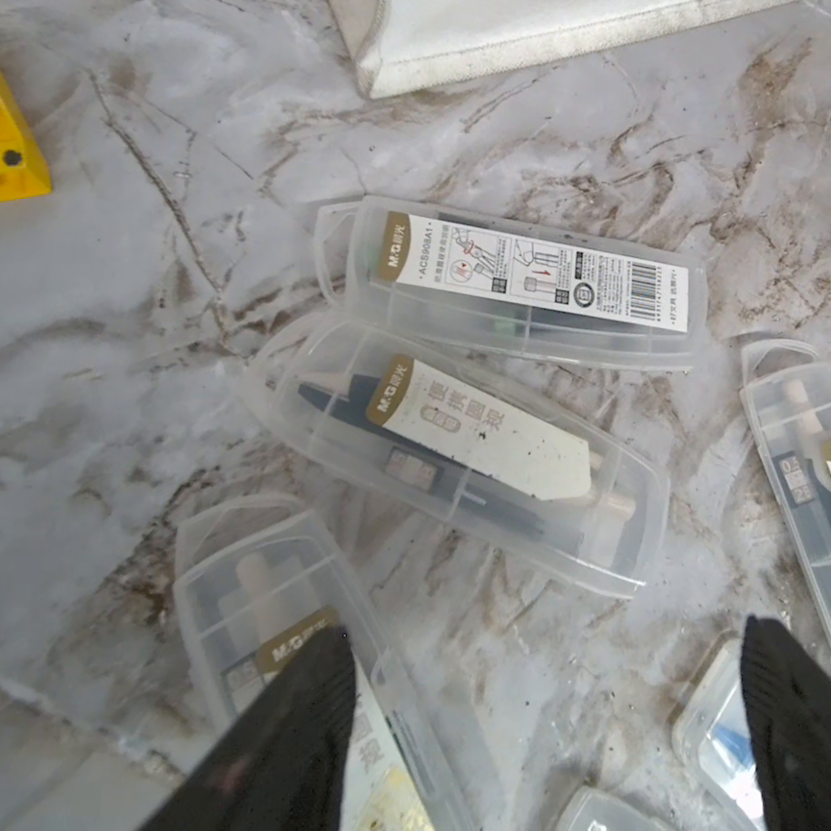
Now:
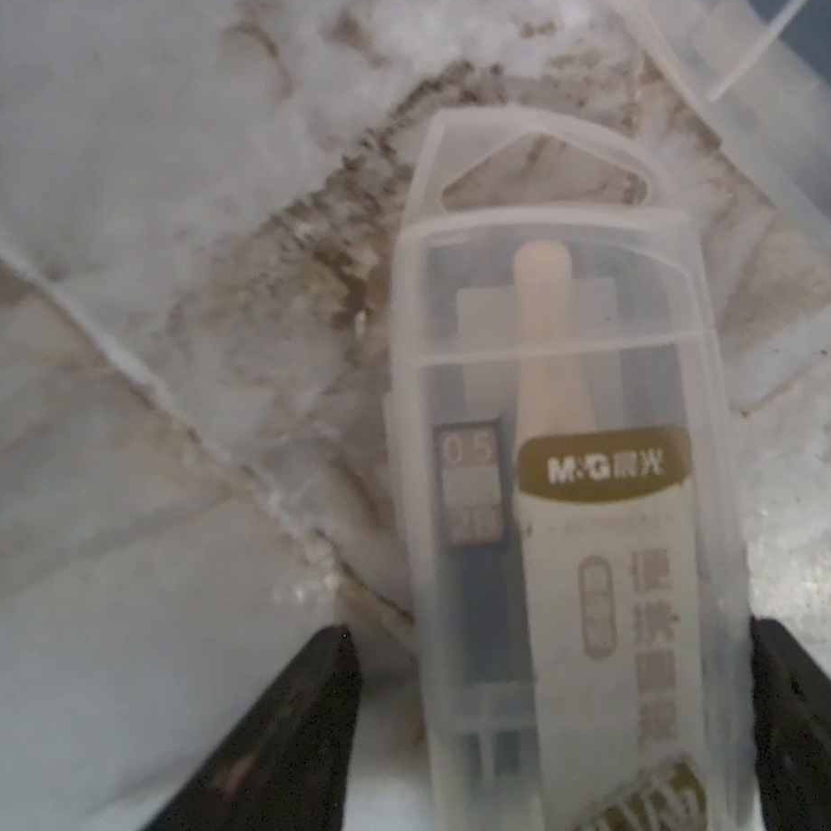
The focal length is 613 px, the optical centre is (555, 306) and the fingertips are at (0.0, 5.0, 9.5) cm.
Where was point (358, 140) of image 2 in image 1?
[149, 523]
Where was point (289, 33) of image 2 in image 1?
[107, 486]
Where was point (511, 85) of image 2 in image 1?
[226, 472]
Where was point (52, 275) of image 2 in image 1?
out of view
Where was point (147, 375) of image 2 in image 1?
[35, 695]
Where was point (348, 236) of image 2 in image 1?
[150, 573]
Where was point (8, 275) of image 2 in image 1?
out of view
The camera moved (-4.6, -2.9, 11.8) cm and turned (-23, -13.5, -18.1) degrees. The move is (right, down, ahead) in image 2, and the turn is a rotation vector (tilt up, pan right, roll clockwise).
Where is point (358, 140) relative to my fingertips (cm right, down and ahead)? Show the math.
In image 1: (149, 523)
Lens distortion: small, but non-square pixels can throw off triangulation
Depth: about 8.9 cm
Right of the camera = (x - centre x) * depth / focal length = (358 - 555) * 8.9 / 613 = -2.9 cm
Down from the camera = (y - centre y) * depth / focal length = (140 - 306) * 8.9 / 613 = -2.4 cm
From the fingertips = (right, down, depth) - fingertips = (-2.9, -2.4, 8.9) - (0.0, 5.0, 9.5) = (-2.9, -7.4, -0.6) cm
Between the fingers? no
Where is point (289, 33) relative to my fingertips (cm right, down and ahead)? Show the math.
In image 1: (107, 486)
Lens distortion: small, but non-square pixels can throw off triangulation
Depth: about 8.7 cm
Right of the camera: about -3.8 cm
Down from the camera: about -3.6 cm
From the fingertips = (right, down, depth) - fingertips = (-3.8, -3.6, 8.7) - (0.0, 5.0, 9.5) = (-3.8, -8.6, -0.8) cm
Between the fingers? no
